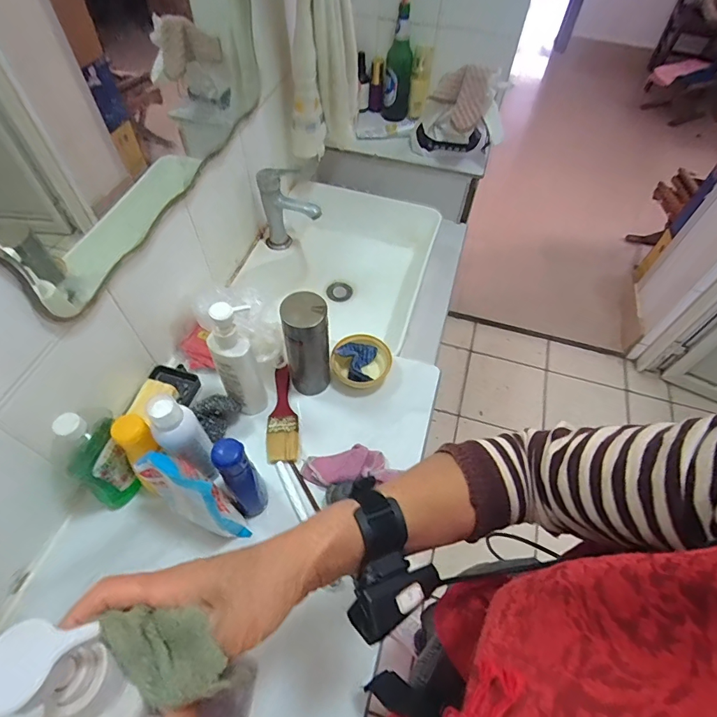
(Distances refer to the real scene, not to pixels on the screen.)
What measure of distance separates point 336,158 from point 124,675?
1.190 meters

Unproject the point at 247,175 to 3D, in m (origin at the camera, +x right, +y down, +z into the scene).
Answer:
(-0.221, -0.366, 0.868)

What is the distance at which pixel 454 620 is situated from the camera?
0.413 m

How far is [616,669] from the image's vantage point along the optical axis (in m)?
0.220

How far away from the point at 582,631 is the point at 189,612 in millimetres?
226

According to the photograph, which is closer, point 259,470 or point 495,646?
point 495,646

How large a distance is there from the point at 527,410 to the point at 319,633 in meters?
1.318

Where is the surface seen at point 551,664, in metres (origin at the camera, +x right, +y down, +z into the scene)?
(0.110, 0.174, 0.247)

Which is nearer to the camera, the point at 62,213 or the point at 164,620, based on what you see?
the point at 164,620

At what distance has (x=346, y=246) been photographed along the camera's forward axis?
3.605ft

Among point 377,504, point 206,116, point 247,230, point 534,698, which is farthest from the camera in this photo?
point 206,116

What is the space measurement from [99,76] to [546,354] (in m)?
2.412

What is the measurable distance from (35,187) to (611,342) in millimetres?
2749

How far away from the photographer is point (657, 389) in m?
1.755

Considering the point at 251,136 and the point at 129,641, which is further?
the point at 251,136

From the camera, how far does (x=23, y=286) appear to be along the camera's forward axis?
17.82 inches

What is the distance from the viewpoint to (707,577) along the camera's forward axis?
0.192m

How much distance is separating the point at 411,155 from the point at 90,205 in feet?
5.458

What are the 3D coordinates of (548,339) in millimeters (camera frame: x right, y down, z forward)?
(815, -81, 1869)

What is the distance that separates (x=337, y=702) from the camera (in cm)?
52.3

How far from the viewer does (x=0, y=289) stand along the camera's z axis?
1.421 feet

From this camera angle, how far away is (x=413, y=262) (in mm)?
1092

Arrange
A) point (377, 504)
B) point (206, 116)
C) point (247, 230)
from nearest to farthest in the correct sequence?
point (377, 504)
point (247, 230)
point (206, 116)
